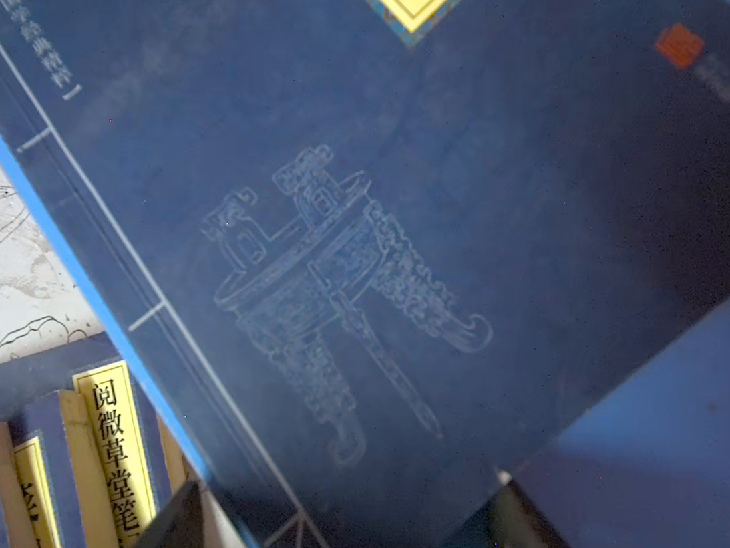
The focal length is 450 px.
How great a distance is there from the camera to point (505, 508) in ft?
0.288

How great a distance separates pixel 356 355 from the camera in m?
0.093

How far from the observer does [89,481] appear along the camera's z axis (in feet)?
0.665

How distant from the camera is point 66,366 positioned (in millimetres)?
221

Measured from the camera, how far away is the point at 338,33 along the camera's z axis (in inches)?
4.07

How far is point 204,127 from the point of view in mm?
102

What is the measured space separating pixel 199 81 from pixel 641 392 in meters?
0.125

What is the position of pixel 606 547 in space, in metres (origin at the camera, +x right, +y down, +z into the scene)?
(0.052, 0.056, 0.105)

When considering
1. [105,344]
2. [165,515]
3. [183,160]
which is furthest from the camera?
[105,344]

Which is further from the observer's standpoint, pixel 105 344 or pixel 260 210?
pixel 105 344

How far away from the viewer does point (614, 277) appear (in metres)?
0.092

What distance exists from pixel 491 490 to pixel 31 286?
0.263 m

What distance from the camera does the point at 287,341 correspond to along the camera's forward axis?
9.5cm

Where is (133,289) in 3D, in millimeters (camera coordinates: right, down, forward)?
(-52, 3, 99)

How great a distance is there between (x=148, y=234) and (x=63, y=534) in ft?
0.544

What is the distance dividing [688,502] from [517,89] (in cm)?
9.4

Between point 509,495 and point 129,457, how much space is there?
0.195 m

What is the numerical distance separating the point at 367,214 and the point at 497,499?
0.059 m

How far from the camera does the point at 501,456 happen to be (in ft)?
0.293

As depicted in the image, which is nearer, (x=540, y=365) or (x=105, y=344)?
(x=540, y=365)

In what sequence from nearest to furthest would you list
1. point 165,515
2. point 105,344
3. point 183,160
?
point 165,515 < point 183,160 < point 105,344

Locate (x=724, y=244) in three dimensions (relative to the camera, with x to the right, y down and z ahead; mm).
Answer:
(69, -6, 91)

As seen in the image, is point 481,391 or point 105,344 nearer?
point 481,391
